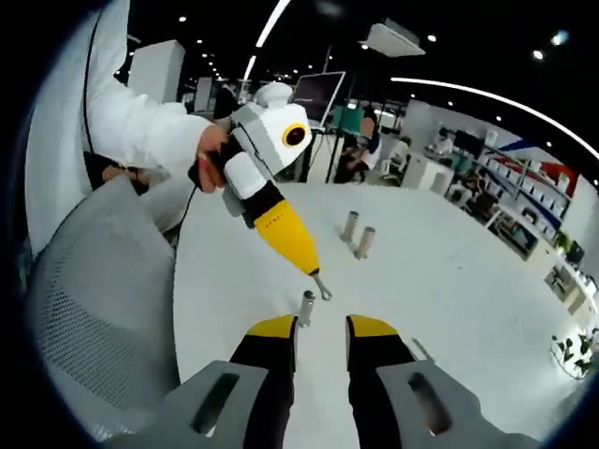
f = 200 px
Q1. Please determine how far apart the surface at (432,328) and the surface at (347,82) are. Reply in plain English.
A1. Straight line: 6.9 feet.

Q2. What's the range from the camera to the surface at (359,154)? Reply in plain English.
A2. Somewhere near 7.3 feet.

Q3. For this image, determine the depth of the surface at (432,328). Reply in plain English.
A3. 0.8 feet or so.

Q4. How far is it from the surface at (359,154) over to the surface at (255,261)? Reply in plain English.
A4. Close to 7.4 feet.

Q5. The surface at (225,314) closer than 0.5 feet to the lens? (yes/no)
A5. no

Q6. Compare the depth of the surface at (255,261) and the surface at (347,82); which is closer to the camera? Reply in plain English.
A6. The surface at (255,261) is closest.

